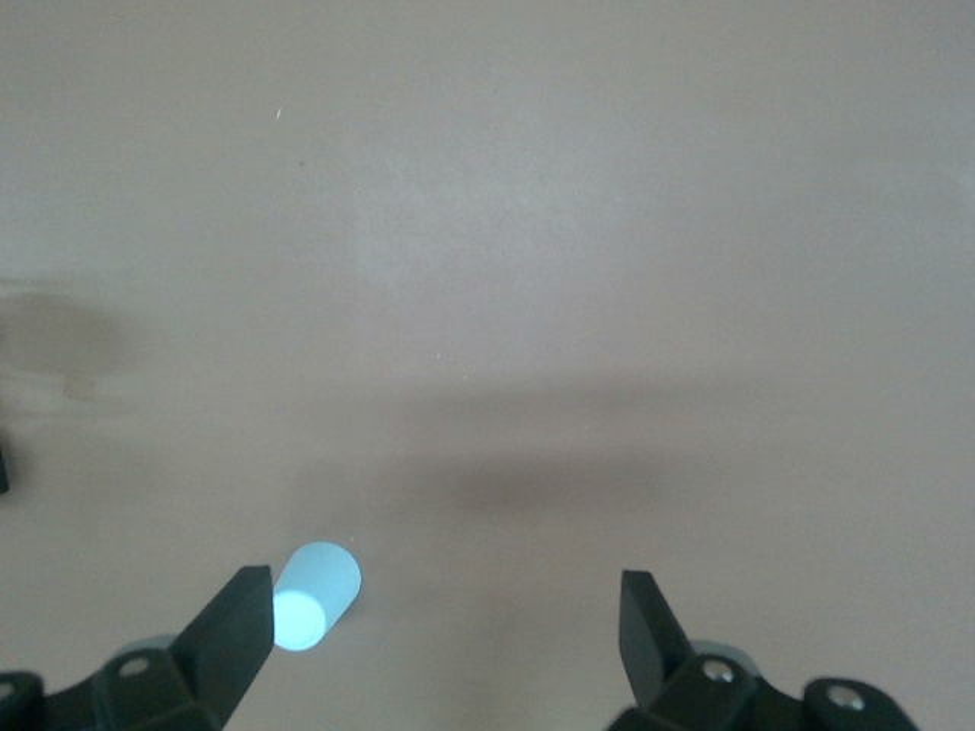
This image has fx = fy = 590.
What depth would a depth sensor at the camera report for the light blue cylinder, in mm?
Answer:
523
